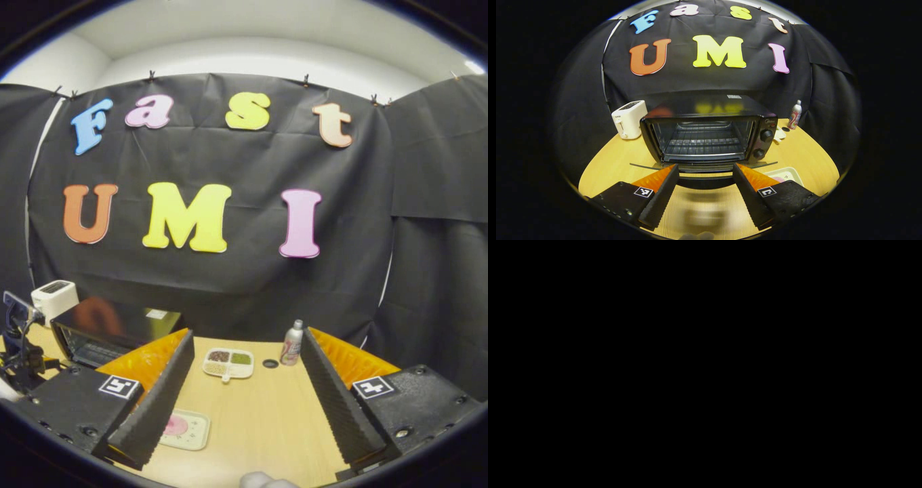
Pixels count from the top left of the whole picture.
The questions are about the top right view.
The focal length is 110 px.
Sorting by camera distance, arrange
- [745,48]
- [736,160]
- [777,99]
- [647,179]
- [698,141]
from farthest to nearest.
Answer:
[777,99], [745,48], [698,141], [736,160], [647,179]

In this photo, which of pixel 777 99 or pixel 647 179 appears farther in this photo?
pixel 777 99

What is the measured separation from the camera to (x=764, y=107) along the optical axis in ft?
0.80

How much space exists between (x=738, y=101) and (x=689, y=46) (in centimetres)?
50.9

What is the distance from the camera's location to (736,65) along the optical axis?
20.79 inches

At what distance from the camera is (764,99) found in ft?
2.02

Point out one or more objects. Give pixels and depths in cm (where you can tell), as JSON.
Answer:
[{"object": "round wooden table", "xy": [809, 150]}, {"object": "wire rack", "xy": [702, 143]}, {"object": "black electric oven", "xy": [709, 113], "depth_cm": 20.9}, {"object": "white toaster", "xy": [628, 119], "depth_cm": 36.0}]

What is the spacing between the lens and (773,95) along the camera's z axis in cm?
60.5

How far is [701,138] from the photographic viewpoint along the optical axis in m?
0.35

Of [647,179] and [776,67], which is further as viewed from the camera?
[776,67]

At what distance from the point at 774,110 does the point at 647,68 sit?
91.3cm

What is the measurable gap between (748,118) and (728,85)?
1.448 feet

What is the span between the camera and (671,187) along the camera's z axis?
0.330 ft

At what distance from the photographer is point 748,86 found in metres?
0.58

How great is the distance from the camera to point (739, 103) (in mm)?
268

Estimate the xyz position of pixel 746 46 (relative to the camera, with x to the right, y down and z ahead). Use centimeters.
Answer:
(24.7, -54.4, 47.5)

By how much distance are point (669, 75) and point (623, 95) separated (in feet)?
1.21

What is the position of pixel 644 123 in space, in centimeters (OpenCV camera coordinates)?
(-13.9, 0.1, 20.5)
